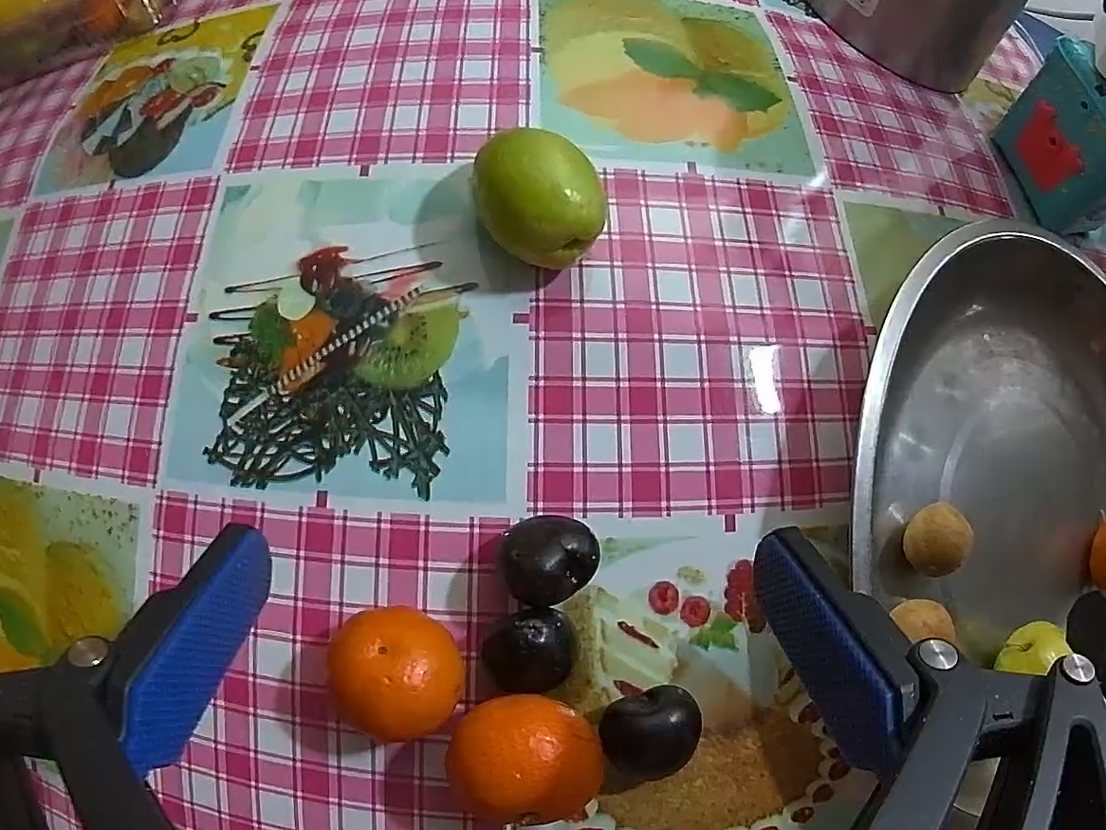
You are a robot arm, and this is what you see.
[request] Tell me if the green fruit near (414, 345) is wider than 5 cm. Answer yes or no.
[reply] no
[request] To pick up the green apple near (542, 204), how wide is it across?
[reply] I'd estimate 4.5 cm.
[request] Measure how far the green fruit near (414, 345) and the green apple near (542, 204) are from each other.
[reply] Around 5.9 cm.
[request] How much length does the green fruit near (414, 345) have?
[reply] Estimated 3.8 cm.
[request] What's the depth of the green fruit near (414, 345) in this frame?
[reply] It's 18.3 cm away.
